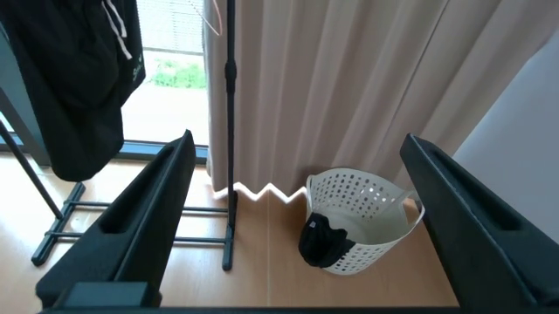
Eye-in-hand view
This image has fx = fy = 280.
I'd like the distance from the camera to point 389,255.
A) 5.51 metres B) 0.66 metres C) 2.71 metres D) 1.33 metres
-> D
I'd like the distance from the camera to point 505,121.
A) 0.59 metres B) 1.08 metres C) 1.97 metres
-> B
I'd like the distance from the camera to point 100,43.
A) 2.95 metres B) 0.61 metres C) 0.28 metres D) 1.34 metres
-> B
I'd like the distance from the camera to point 289,185.
A) 1.40 metres B) 0.64 metres
-> A
I'd like the distance from the camera to point 302,87.
A) 1.79 metres B) 1.03 metres
-> B
I'd like the distance from the camera to point 333,152.
A) 1.22 metres B) 2.46 metres
-> A
Compute the depth of point 143,112 in camera coordinates.
A) 0.69 metres B) 1.49 metres
-> B
What's the 3D distance point 302,87 to point 389,255?
A) 0.90 metres B) 1.52 metres
-> A
